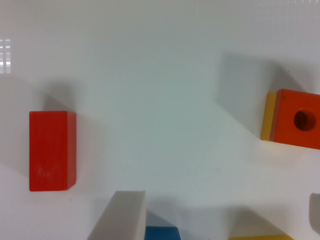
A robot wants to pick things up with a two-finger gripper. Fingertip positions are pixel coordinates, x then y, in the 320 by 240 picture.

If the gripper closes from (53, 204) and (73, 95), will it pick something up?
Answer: Yes

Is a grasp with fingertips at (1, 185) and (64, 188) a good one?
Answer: No

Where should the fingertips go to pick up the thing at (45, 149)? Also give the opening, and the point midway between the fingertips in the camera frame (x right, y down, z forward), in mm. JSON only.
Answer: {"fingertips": [[26, 149], [89, 148]], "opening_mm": 50, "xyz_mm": [-83, 24, 250]}

